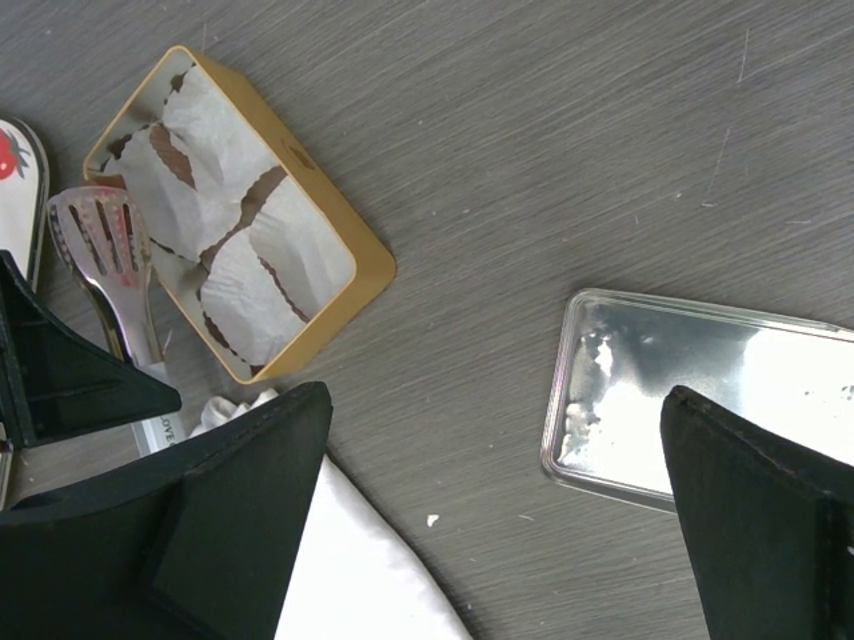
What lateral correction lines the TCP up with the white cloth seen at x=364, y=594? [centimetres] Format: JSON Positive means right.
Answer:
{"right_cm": -8.7}
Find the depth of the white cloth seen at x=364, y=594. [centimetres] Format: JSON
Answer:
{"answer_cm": 38.0}
